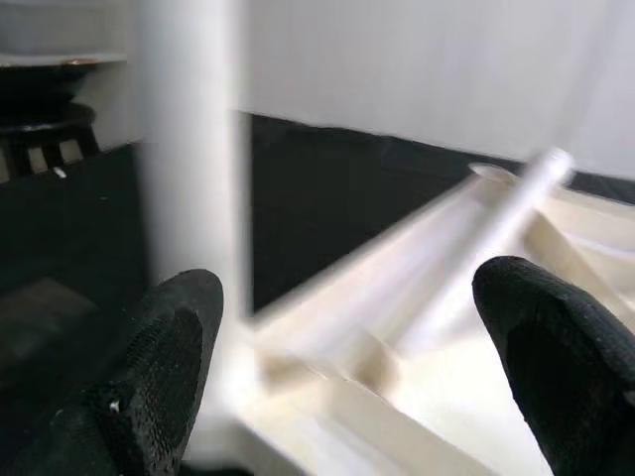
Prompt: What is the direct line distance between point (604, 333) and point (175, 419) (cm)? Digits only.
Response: 7.5

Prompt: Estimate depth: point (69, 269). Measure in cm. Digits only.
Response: 31.9

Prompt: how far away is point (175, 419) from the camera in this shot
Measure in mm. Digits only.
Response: 73

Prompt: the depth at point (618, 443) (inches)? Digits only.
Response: 2.4

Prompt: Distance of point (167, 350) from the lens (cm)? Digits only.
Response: 6.9

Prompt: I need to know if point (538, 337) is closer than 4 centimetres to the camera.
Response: no

